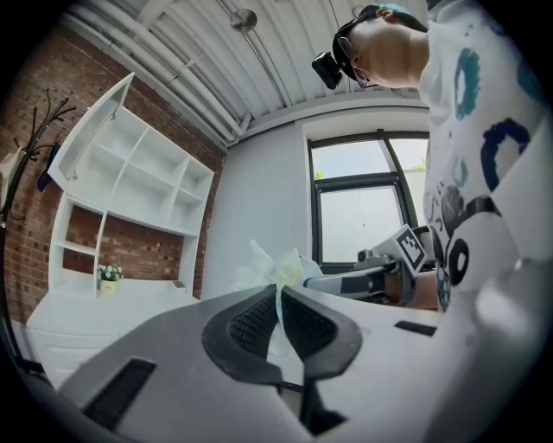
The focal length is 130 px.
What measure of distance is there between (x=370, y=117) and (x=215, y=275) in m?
2.464

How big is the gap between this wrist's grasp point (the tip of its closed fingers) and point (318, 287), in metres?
0.062

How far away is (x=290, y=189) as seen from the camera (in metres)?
1.154

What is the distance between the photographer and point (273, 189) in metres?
1.237

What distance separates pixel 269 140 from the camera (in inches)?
59.40

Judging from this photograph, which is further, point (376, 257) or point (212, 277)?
point (212, 277)

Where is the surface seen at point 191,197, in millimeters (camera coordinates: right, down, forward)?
(-747, -201, 1030)

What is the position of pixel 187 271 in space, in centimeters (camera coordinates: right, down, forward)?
(-77.2, 44.3, 96.7)

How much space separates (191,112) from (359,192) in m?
2.005

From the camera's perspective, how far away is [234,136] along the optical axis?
148.5 centimetres

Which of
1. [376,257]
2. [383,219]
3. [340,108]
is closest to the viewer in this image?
[376,257]

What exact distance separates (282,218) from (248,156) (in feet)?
3.353

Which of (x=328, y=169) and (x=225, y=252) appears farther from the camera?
(x=328, y=169)

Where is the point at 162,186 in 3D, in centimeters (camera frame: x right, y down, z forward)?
(-90.1, -26.9, 82.4)

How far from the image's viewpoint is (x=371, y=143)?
4.154 feet

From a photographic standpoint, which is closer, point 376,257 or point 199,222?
point 376,257

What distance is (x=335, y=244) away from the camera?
1.120m

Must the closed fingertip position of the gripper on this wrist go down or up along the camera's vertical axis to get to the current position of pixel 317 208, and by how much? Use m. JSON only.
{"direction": "up", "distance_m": 0.166}

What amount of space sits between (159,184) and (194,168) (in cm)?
38.6

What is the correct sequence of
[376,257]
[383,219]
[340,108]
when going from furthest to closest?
[340,108] → [383,219] → [376,257]

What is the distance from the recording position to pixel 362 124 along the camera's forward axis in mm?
1189

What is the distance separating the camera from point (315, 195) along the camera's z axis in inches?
51.14

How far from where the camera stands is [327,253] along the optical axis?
44.52 inches

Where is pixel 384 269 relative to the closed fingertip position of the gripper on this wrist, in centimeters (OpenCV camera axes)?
(14.7, 1.7, 3.8)

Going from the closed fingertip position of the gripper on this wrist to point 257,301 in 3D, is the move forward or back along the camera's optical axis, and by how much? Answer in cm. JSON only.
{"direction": "back", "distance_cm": 3.4}

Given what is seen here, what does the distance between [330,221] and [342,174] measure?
22.33 inches

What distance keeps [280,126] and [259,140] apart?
1.097 feet
